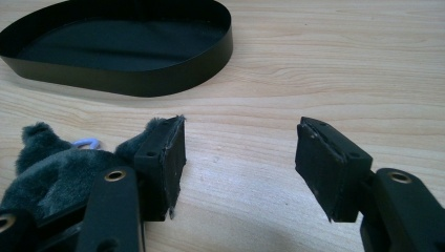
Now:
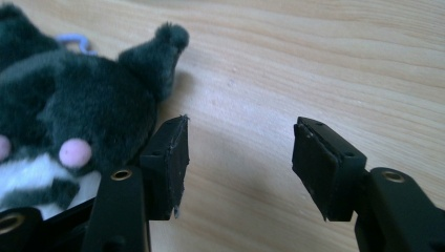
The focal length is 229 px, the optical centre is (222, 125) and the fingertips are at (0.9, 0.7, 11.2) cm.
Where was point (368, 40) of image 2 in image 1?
[337, 105]
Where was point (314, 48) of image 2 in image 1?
[288, 119]
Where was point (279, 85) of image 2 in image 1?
[261, 155]
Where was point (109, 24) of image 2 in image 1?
[117, 127]
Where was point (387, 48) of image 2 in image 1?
[356, 109]
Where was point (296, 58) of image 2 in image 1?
[274, 130]
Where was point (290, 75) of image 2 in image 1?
[269, 144]
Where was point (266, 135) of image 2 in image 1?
[252, 204]
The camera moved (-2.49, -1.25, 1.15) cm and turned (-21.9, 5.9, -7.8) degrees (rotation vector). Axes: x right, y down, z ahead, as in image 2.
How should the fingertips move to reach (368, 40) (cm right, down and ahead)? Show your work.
In image 1: (337, 105)
Lens distortion: small
Without the rotation = (337, 105) rotated by (21.9, -5.9, 7.8) degrees = (326, 29)
Shift in x = 326 - 368 = -42 px
Pixels from centre = 326 - 222 = 104 px
Depth = (focal length * move right - pixels from centre * move ahead) / shift = (229 * (-2.49) - 104 * 1.15) / (-42) = (-570.21 - 119.6) / (-42) = -689.81 / (-42) = 16.4 cm
Right of the camera ~ 10.6 cm
Down from the camera ~ -6.2 cm
From the fingertips = (right, down, depth) - fingertips = (10.6, -6.2, 16.4) - (0.9, 0.7, 11.2) = (9.7, -6.9, 5.2) cm
Would closing now pinch that exact spot? no
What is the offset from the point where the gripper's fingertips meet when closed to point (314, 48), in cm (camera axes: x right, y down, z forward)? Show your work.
In image 1: (288, 119)
Lens distortion: small
Without the rotation = (288, 119) rotated by (21.9, -5.9, 7.8) degrees = (274, 36)
Shift in x = 274 - 314 = -40 px
Pixels from centre = 274 - 222 = 52 px
Depth = (focal length * move right - pixels from centre * move ahead) / shift = (229 * (-2.49) - 52 * 1.15) / (-40) = (-570.21 - 59.8) / (-40) = -630.01 / (-40) = 15.8 cm
Right of the camera = (x - centre x) * depth / focal length = (314 - 222) * 15.8 / 229 = 6.3 cm
Down from the camera = (y - centre y) * depth / focal length = (48 - 125) * 15.8 / 229 = -5.3 cm
From the fingertips = (right, down, depth) - fingertips = (6.3, -5.3, 15.8) - (0.9, 0.7, 11.2) = (5.4, -6.0, 4.6) cm
Would closing now pinch that exact spot? no
